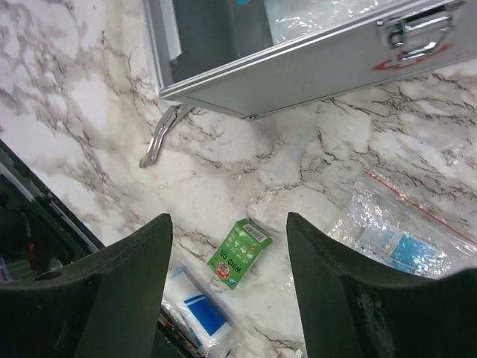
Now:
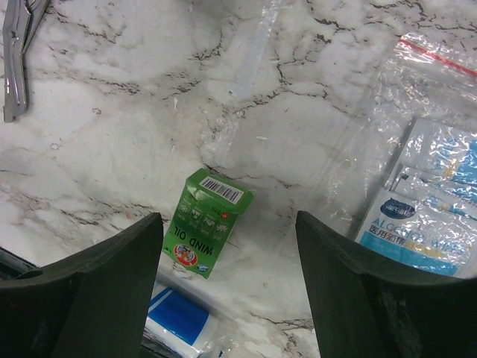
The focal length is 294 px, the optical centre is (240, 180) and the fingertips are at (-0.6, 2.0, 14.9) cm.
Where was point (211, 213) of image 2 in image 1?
[245, 245]
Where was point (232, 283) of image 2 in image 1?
[247, 301]
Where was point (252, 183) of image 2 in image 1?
[274, 234]
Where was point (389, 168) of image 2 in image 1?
[356, 241]
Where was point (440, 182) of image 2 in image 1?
[383, 255]
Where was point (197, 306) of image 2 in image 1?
[219, 313]
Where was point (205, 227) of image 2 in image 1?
[239, 253]
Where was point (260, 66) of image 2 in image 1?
[290, 168]
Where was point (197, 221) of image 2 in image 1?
[236, 248]
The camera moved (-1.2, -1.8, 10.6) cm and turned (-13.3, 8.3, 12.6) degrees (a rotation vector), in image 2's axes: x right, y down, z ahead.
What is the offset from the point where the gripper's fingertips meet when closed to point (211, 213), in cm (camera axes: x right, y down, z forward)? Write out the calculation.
Match in image 1: (245, 245)
Lens distortion: small
Corrected for the turn = (245, 245) rotated by (13.3, -8.3, -12.6) degrees = (209, 178)
Parallax in y = 178 − 213 = -35 px
Pixels from centre = 178 − 180 = -2 px
Depth = (focal length × move down − pixels from centre × move ahead) / parallax = (294 × (-1.8) − (-2) × 10.6) / (-35) = (-529.2 − (-21.2)) / (-35) = -508 / (-35) = 14.5 cm
Right of the camera = (x − centre x) × depth / focal length = (211 − 240) × 14.5 / 294 = -1.4 cm
Down from the camera = (y − centre y) × depth / focal length = (213 − 180) × 14.5 / 294 = 1.6 cm
Offset = (right, down, depth) − fingertips = (-1.4, 1.6, 14.5) − (-0.6, 2.0, 14.9) = (-0.8, -0.4, -0.4) cm
Would closing now pinch that exact spot? yes
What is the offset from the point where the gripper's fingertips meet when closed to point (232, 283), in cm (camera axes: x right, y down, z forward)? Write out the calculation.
Match in image 1: (247, 301)
Lens distortion: small
Corrected for the turn = (247, 301) rotated by (13.3, -8.3, -12.6) degrees = (223, 228)
Parallax in y = 228 − 283 = -55 px
Pixels from centre = 228 − 180 = 48 px
Depth = (focal length × move down − pixels from centre × move ahead) / parallax = (294 × (-1.8) − 48 × 10.6) / (-55) = (-529.2 − 508.8) / (-55) = -1038 / (-55) = 18.9 cm
Right of the camera = (x − centre x) × depth / focal length = (232 − 240) × 18.9 / 294 = -0.5 cm
Down from the camera = (y − centre y) × depth / focal length = (283 − 180) × 18.9 / 294 = 6.6 cm
Offset = (right, down, depth) − fingertips = (-0.5, 6.6, 18.9) − (-0.6, 2.0, 14.9) = (0.1, 4.6, 4.0) cm
Would closing now pinch that exact spot? no
